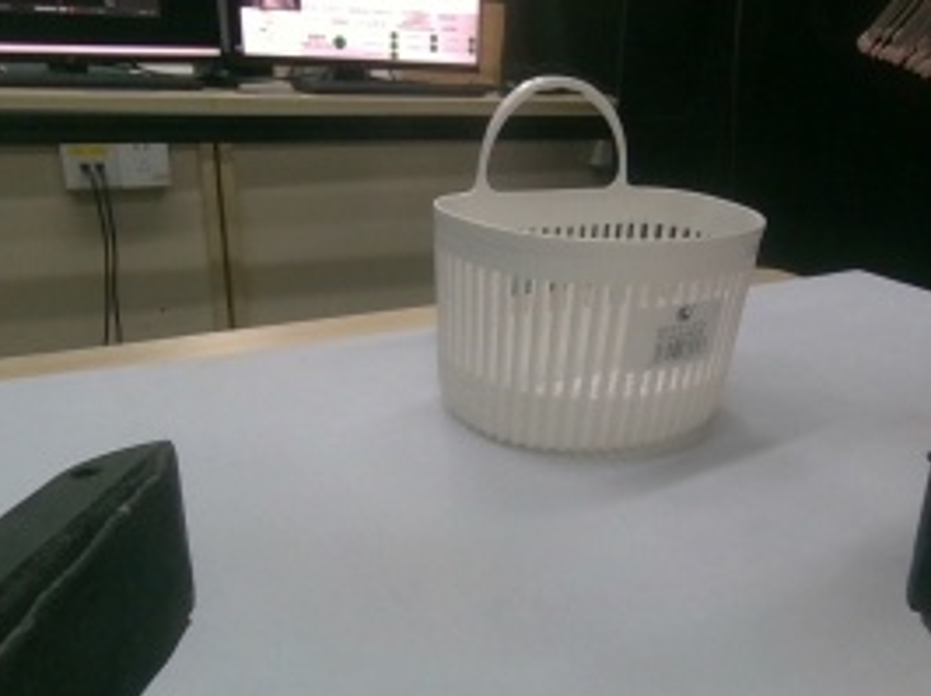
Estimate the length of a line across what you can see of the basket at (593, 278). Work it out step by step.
True size ~ 14.3 cm
Opposite edges: (434, 233), (739, 312)
Size in pixels = sqrt((739 - 434)**2 + (312 - 233)**2) = 315 px
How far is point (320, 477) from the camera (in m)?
0.33
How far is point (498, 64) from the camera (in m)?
1.92
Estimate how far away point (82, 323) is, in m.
1.41
